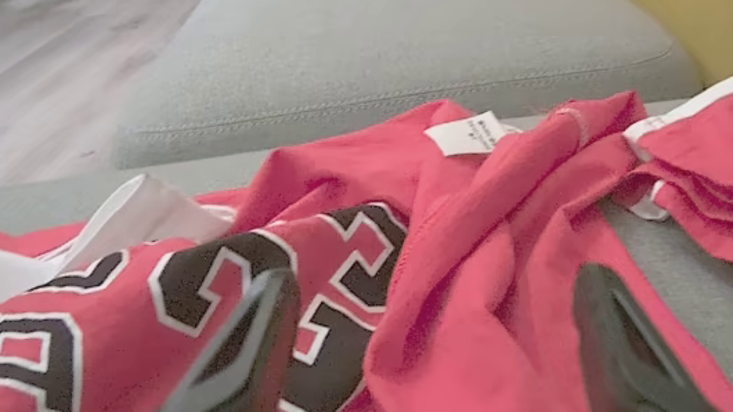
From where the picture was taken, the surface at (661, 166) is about 10.9 inches away.
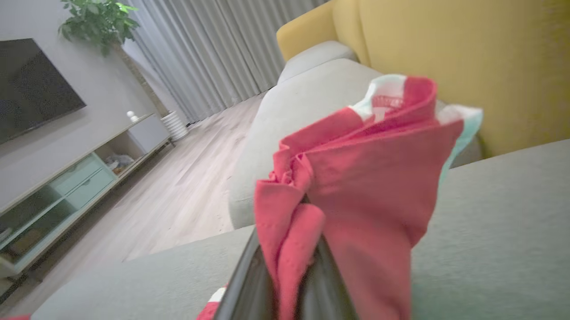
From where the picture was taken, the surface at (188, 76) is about 132.7 inches away.
